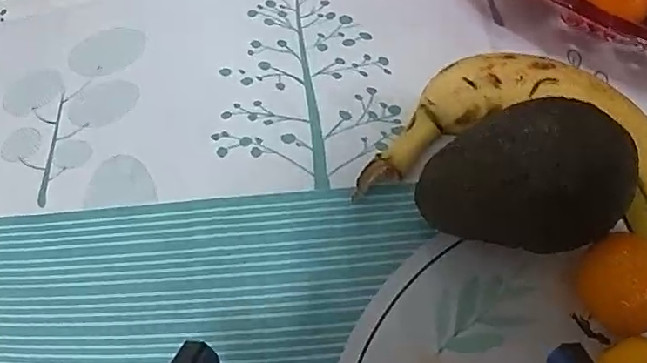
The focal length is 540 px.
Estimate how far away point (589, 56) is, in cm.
25.6
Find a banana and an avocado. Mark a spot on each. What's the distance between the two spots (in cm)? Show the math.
Banana: pixel (468, 89), depth ≈ 21.1 cm
Avocado: pixel (541, 176), depth ≈ 17.1 cm
Offset in the image plane ≈ 4.2 cm
Depth offset = 21.1 - 17.1 = 4.0 cm
Distance = sqrt(offset in the image plane^2 + depth offset^2) = sqrt(4.2^2 + 4.0^2) = 5.8 cm
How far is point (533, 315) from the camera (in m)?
0.197
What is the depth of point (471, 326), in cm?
19.5
